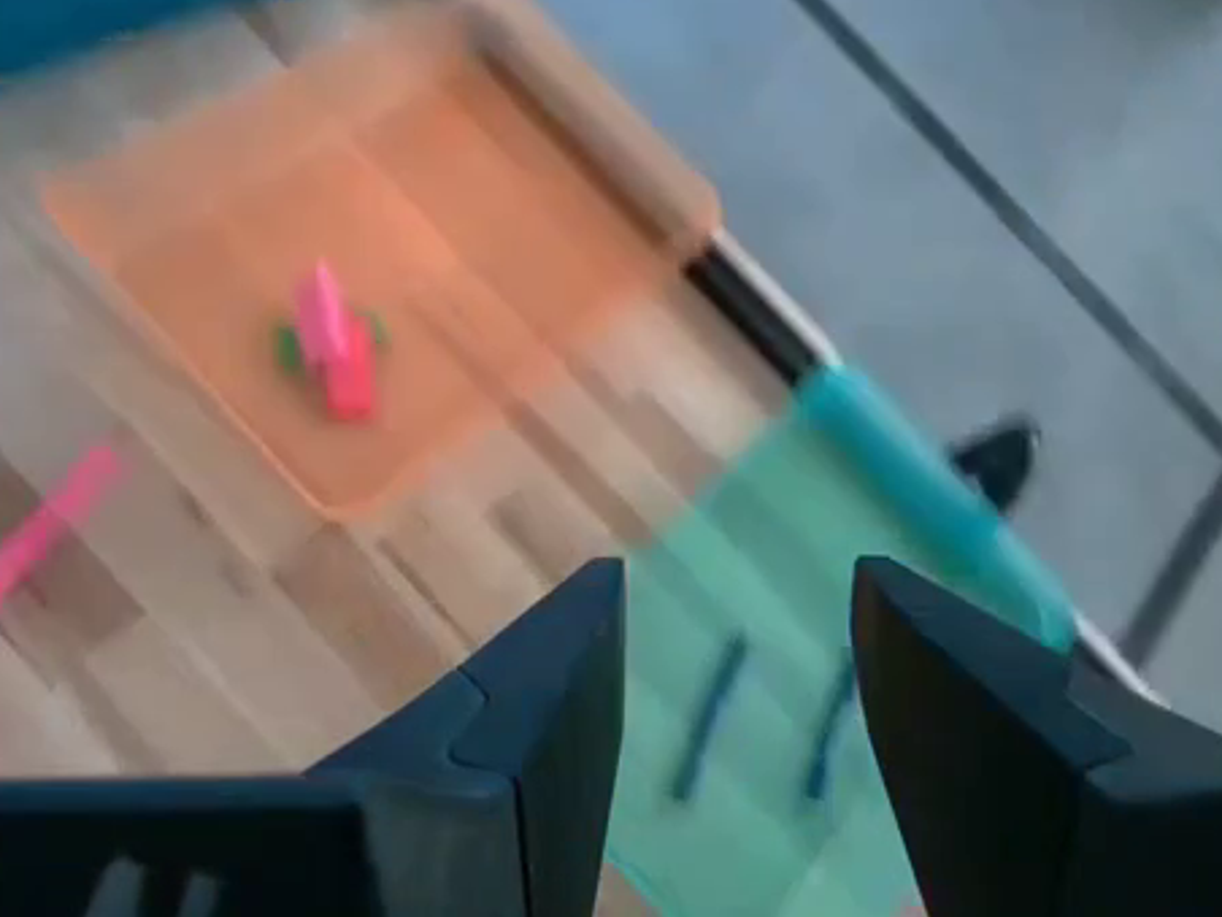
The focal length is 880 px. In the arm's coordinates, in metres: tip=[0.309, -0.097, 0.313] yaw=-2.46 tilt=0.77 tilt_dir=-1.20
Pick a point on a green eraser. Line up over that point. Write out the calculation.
Green eraser: at (287, 353)
Where the gripper would land: (488, 723)
Offset right in the image: about -0.111 m
Offset up in the image: about 0.168 m
Image right, in the arm's axes = (cos(yaw), sin(yaw)) = (cos(-2.46), sin(-2.46)) = (-0.777, -0.630)
Image up, in the arm's axes = (-sin(yaw), cos(yaw)) = (0.630, -0.777)
Move = offset right * image right + offset up * image up = -0.111 * (-0.777, -0.630) + 0.168 * (0.630, -0.777) = (0.192, -0.061) m
New position = tip + move = (0.309, -0.097) + (0.192, -0.061) = (0.501, -0.158) m
Length of the move = sqrt(0.192^2 + (-0.061)^2) = 0.201 m
Lined up already (within 0.02 m)? 0.201 >= 0.02, so no
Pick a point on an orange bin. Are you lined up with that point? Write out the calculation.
Orange bin: at (166, 225)
Where the gripper would land: (488, 723)
Offset right in the image: about -0.175 m
Offset up in the image: about 0.226 m
Image right, in the arm's axes = (cos(yaw), sin(yaw)) = (cos(-2.46), sin(-2.46)) = (-0.777, -0.630)
Image up, in the arm's axes = (-sin(yaw), cos(yaw)) = (0.630, -0.777)
Move = offset right * image right + offset up * image up = -0.175 * (-0.777, -0.630) + 0.226 * (0.630, -0.777) = (0.278, -0.065) m
New position = tip + move = (0.309, -0.097) + (0.278, -0.065) = (0.587, -0.162) m
Length of the move = sqrt(0.278^2 + (-0.065)^2) = 0.285 m
Lined up (within 0.02 m)? 0.285 >= 0.02, so no
